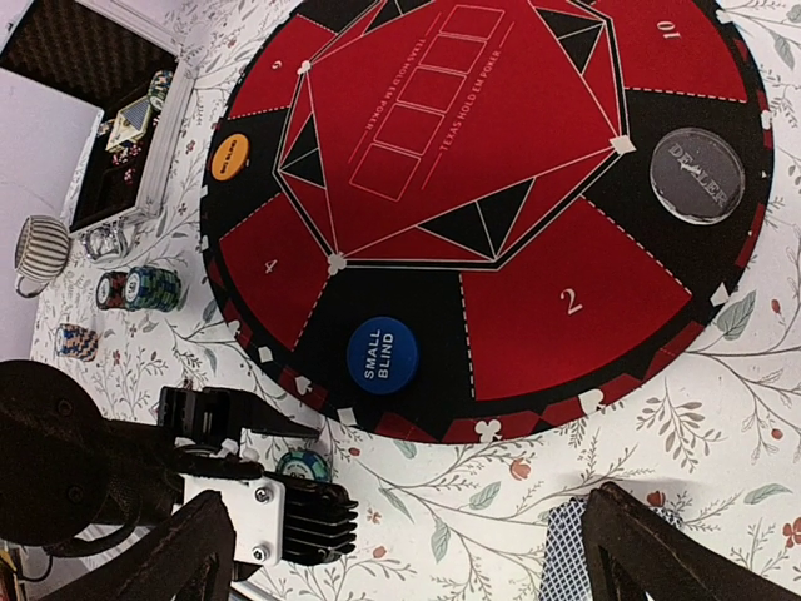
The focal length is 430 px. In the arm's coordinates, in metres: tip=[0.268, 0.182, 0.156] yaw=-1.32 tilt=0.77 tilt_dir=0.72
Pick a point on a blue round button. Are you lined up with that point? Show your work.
Blue round button: at (382, 349)
Going straight down, the gripper lands at: (515, 445)
Error right in the picture ~ -0.078 m
Error up in the picture ~ 0.059 m
Picture right, in the arm's axes = (cos(yaw), sin(yaw)) = (cos(-1.32), sin(-1.32)) = (0.248, -0.969)
Picture up, in the arm's axes = (-sin(yaw), cos(yaw)) = (0.969, 0.248)
Move = error right * picture right + error up * picture up = -0.078 * (0.248, -0.969) + 0.059 * (0.969, 0.248) = (0.038, 0.090) m
Goal = tip + move = (0.268, 0.182) + (0.038, 0.090) = (0.306, 0.272) m
Length of the move = sqrt(0.038**2 + 0.090**2) = 0.098 m
Lined up (within 0.02 m)? 0.098 >= 0.02, so no
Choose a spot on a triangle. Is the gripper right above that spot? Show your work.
Triangle: at (498, 207)
Going straight down, the gripper lands at: (515, 445)
Error right in the picture ~ 0.001 m
Error up in the picture ~ 0.141 m
Picture right, in the arm's axes = (cos(yaw), sin(yaw)) = (cos(-1.32), sin(-1.32)) = (0.248, -0.969)
Picture up, in the arm's axes = (-sin(yaw), cos(yaw)) = (0.969, 0.248)
Move = error right * picture right + error up * picture up = 0.001 * (0.248, -0.969) + 0.141 * (0.969, 0.248) = (0.137, 0.034) m
Goal = tip + move = (0.268, 0.182) + (0.137, 0.034) = (0.405, 0.216) m
Length of the move = sqrt(0.137**2 + 0.034**2) = 0.141 m
Lined up (within 0.02 m)? 0.141 >= 0.02, so no
